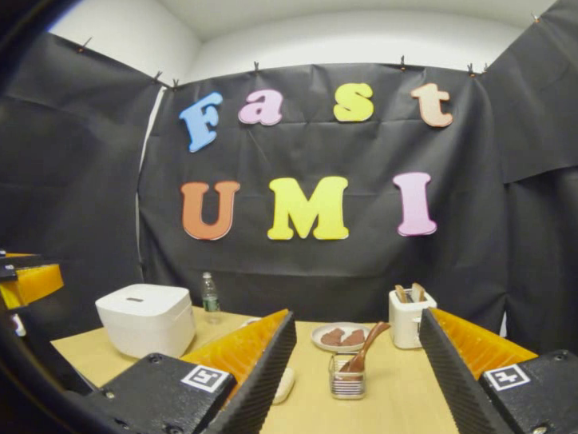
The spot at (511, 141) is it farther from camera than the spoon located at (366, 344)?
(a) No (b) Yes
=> b
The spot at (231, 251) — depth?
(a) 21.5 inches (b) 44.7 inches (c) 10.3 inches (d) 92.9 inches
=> b
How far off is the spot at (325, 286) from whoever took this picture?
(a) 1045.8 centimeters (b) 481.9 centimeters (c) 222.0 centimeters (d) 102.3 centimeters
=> d
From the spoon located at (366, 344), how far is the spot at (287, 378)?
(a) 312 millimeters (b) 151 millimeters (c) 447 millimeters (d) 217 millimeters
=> d
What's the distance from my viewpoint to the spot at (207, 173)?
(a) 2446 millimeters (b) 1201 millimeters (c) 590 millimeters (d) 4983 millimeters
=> b
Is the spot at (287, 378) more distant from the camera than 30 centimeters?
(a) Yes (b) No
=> a
